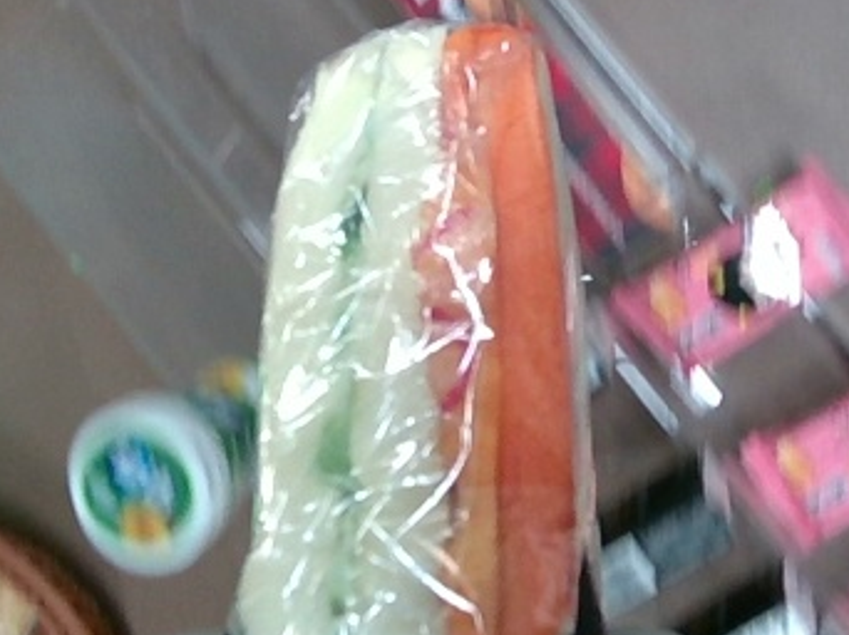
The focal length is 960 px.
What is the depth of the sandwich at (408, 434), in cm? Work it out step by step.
Real size ≈ 4.3 cm
Endpoints: (261, 419), (590, 453)
Size in pixels = sqrt((590 - 261)^2 + (453 - 419)^2) = 331 px
Distance from the camera = focal length * real size / size in pixels = 960 * 4.3 / 331 = 12.5 cm
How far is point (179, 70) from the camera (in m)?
0.557
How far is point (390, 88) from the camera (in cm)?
13.6
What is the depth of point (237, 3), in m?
0.544
